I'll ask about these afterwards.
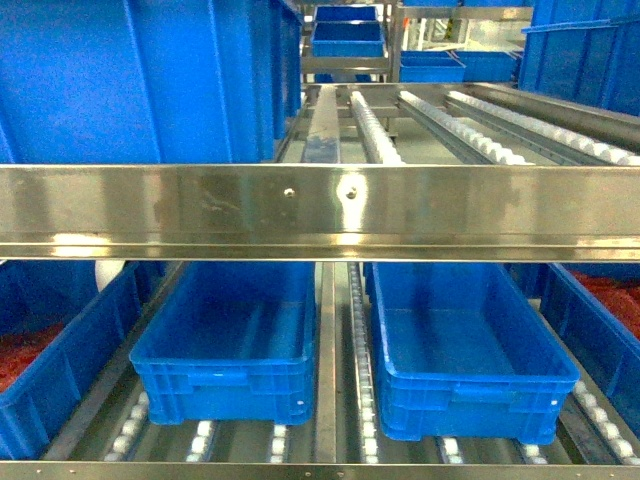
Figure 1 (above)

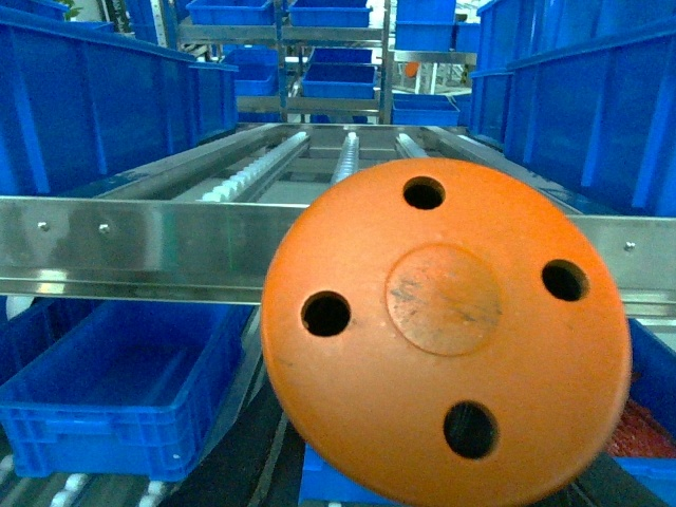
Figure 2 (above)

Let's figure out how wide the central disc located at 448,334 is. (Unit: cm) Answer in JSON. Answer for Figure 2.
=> {"result_cm": 2.0}
